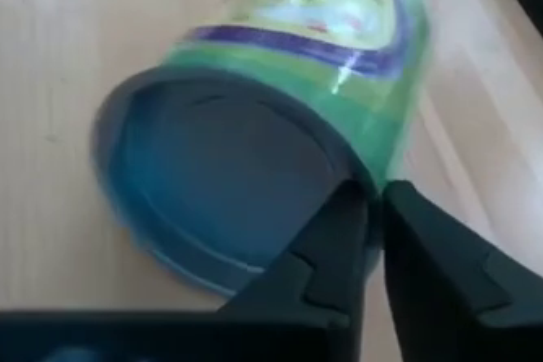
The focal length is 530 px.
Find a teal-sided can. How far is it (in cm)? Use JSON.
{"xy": [251, 177], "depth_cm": 11.9}
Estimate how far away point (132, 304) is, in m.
0.12
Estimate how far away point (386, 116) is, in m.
0.11
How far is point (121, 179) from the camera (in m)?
0.12
